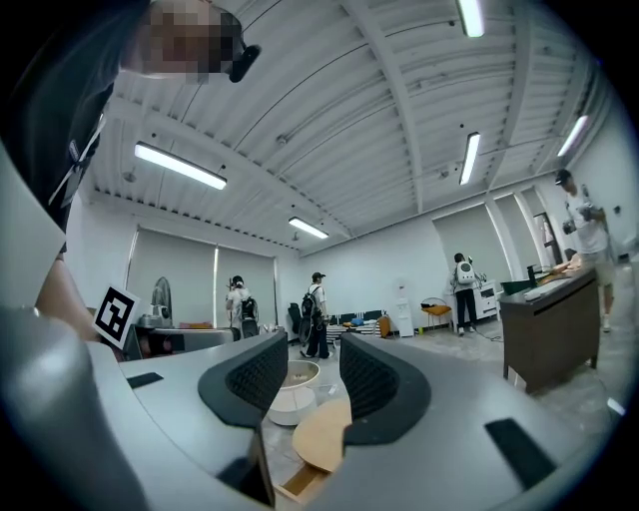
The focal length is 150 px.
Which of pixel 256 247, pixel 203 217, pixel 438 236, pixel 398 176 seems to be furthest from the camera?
pixel 256 247

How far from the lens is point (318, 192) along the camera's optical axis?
2.46 meters

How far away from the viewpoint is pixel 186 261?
246.4 cm

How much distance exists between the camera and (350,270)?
13.181ft

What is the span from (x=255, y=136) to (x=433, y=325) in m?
4.43

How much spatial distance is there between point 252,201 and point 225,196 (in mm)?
465

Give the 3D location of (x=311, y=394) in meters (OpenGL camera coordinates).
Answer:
(-0.048, -1.100, -0.995)

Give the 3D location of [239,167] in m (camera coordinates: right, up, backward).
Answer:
(-0.957, 1.152, -1.562)

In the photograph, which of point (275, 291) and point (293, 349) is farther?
point (275, 291)

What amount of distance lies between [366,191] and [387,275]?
6.690ft

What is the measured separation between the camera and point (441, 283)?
8.886ft

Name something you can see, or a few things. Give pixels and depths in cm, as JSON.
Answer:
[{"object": "round white tub", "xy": [293, 391], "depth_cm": 86.0}]

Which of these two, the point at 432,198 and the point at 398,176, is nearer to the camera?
the point at 398,176

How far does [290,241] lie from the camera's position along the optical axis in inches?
168.18

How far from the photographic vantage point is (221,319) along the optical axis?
8.963 feet

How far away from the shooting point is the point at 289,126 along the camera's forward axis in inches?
51.93

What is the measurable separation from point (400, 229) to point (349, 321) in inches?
105.10

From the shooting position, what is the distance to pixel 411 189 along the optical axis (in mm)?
2502
